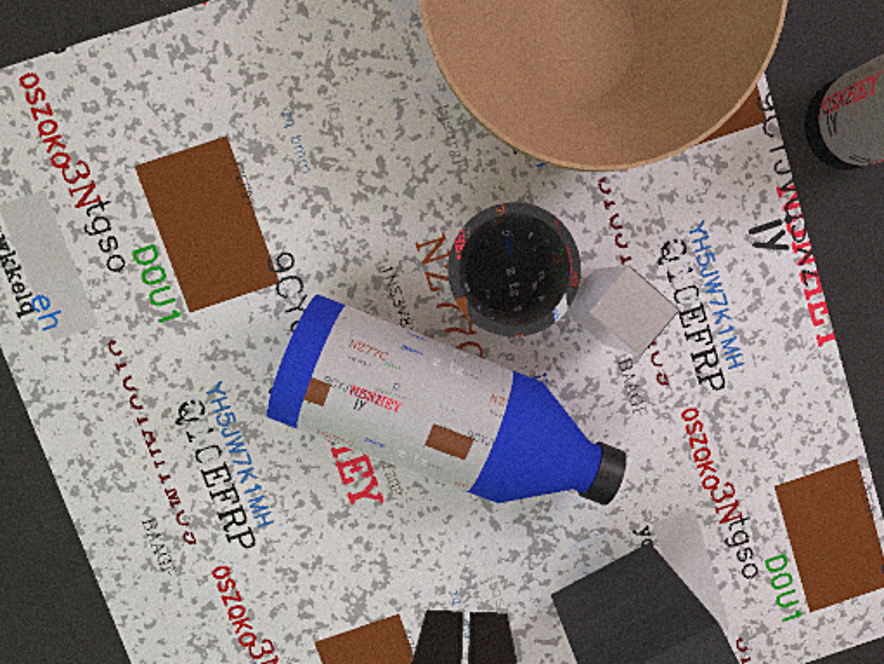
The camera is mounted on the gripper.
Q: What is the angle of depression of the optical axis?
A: around 86 deg
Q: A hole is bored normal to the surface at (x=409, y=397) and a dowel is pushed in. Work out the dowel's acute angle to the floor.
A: around 79 deg
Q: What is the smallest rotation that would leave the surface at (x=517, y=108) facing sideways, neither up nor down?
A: around 43 deg
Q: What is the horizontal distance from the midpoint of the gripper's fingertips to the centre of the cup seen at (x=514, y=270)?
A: around 3 inches
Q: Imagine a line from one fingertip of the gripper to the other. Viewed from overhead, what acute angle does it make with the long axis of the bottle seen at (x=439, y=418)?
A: around 20 deg
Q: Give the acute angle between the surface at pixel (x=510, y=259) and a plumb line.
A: around 90 deg
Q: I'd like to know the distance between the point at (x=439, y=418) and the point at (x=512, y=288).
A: around 4 inches
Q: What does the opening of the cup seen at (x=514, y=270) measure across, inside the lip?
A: around 2 inches
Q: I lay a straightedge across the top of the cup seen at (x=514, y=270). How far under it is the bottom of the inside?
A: around 2 inches
